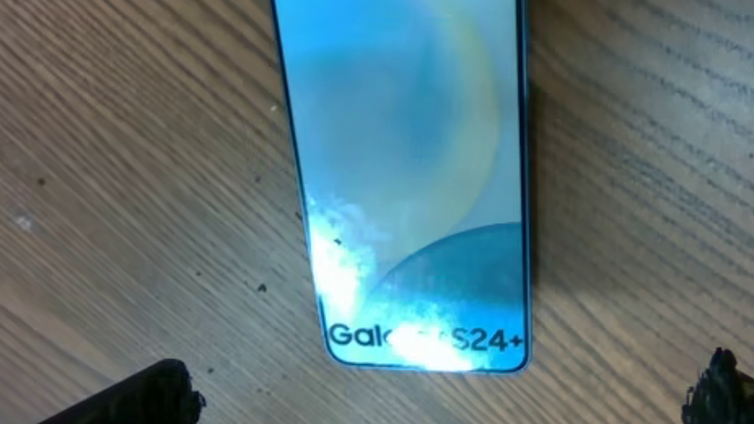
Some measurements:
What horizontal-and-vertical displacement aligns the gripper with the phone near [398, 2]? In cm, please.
1.5 centimeters to the left / 5.8 centimeters up

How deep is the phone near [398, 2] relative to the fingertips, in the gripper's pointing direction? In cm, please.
8.9 centimeters

